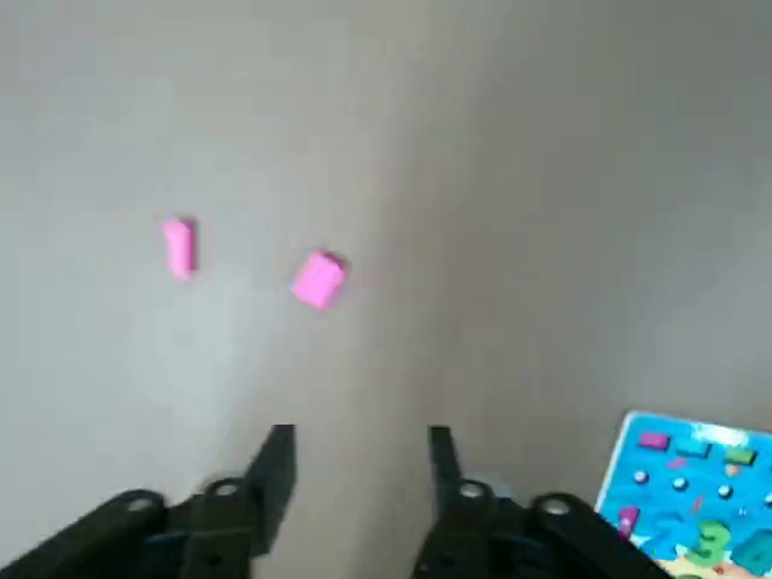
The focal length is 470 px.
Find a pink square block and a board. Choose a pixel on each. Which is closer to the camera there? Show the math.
Pink square block: at (320, 278), depth: about 32.8 cm
Board: at (688, 483), depth: about 37.7 cm
Compare the depths: 32.8 < 37.7
Closer: pink square block
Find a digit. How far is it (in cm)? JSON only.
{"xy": [714, 533], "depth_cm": 38.3}
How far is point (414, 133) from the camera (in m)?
0.32
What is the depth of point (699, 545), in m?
0.39
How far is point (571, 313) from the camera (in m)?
0.35
